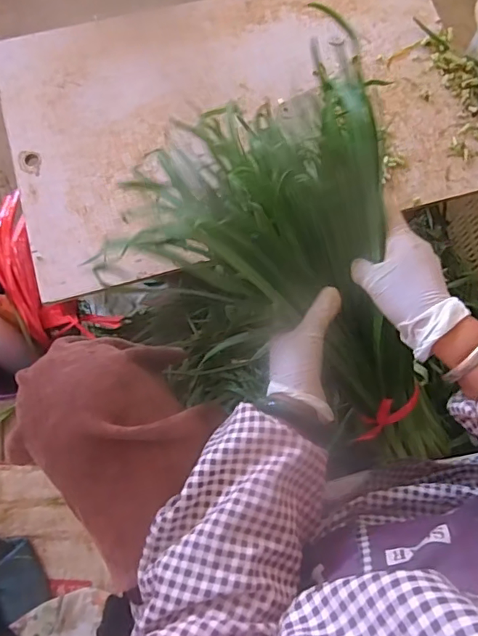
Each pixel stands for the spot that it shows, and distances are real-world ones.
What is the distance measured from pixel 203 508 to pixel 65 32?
707 mm

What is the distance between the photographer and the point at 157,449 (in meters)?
0.418

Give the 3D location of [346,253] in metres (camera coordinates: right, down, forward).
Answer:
(0.107, -0.064, 0.478)

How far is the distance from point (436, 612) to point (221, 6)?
0.796 metres

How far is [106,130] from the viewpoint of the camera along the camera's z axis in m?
0.685

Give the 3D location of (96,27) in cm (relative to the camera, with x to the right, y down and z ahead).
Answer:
(-21.2, -43.5, 72.3)

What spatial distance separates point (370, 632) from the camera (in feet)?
0.863

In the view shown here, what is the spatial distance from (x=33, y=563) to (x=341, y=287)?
2.320ft

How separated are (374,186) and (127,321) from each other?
58.8 cm

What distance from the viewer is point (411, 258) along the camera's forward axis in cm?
42.2

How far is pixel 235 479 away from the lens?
40.6 centimetres

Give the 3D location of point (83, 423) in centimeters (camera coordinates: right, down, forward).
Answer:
(-12.4, 8.4, 39.8)

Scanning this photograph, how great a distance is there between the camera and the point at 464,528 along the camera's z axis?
14.95 inches

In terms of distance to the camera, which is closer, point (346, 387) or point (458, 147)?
point (346, 387)

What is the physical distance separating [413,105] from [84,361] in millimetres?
599

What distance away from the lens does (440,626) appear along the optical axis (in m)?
0.231

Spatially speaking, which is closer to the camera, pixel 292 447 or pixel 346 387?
pixel 292 447

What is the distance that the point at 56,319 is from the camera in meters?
0.831

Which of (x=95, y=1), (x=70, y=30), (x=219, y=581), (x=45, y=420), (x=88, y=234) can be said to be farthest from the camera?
(x=95, y=1)

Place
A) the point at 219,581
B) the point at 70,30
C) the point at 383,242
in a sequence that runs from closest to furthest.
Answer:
the point at 219,581, the point at 383,242, the point at 70,30

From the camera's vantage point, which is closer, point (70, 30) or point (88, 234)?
point (88, 234)

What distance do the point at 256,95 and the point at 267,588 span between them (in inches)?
24.50

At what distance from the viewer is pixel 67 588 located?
0.834 metres
